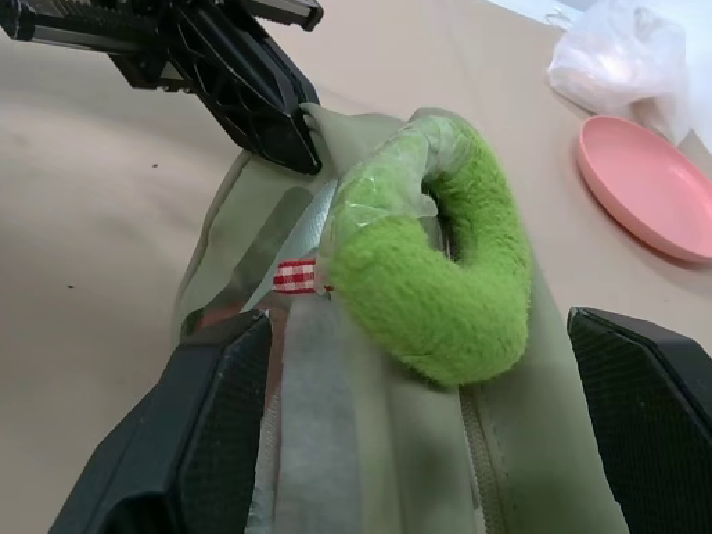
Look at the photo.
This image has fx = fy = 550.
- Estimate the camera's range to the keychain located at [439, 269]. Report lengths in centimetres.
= 10.1
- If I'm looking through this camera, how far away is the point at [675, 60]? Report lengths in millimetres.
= 658
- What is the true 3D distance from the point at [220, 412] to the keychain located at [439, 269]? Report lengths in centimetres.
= 4.8
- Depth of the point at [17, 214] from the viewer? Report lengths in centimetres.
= 27.6
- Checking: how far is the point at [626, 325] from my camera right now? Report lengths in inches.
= 3.4
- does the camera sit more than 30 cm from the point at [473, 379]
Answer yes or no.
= no
